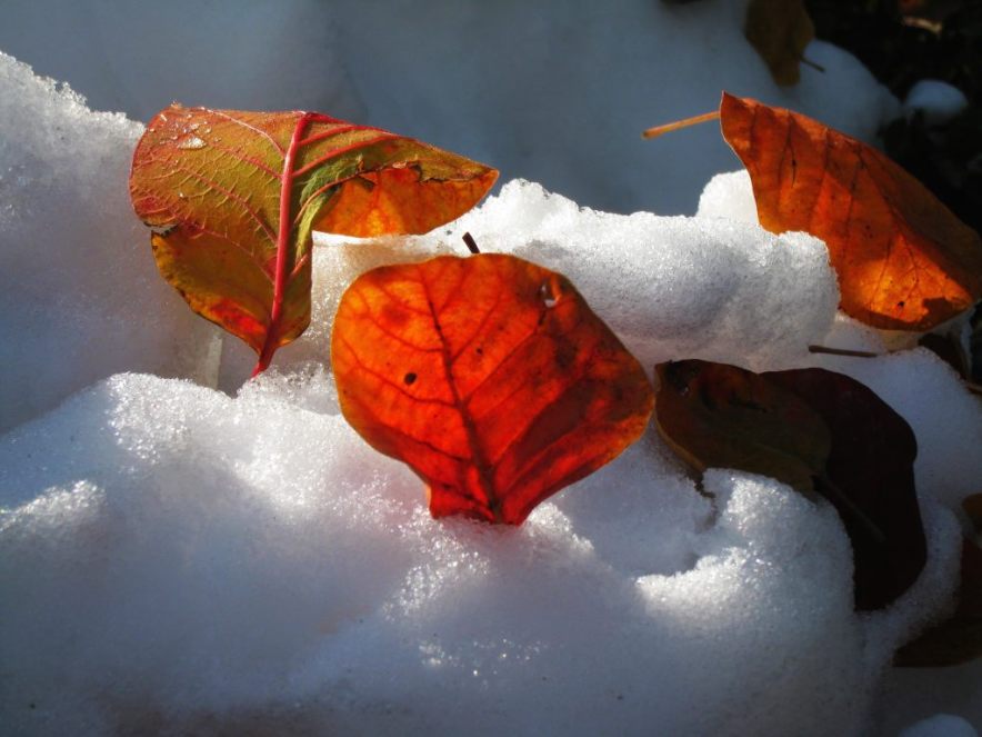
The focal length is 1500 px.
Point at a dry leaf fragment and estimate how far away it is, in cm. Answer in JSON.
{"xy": [277, 205], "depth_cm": 27.4}
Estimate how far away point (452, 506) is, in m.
0.255
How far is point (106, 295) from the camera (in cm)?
28.2
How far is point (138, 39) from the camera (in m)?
0.361
